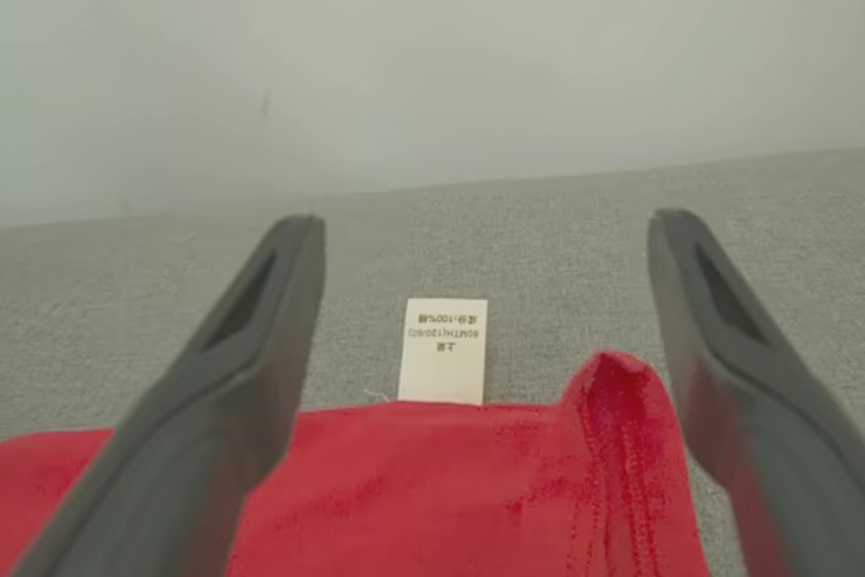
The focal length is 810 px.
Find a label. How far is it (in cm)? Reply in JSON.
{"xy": [443, 320], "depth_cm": 25.0}
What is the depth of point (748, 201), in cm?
35.8
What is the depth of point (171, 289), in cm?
32.5
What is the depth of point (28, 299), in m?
0.328
